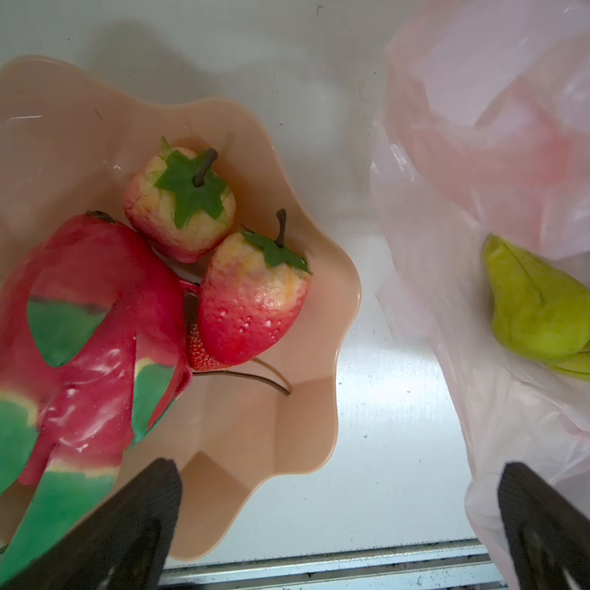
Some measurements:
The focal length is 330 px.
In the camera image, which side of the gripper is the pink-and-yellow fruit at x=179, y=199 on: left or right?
Left
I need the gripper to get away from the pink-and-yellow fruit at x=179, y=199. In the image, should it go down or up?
Down
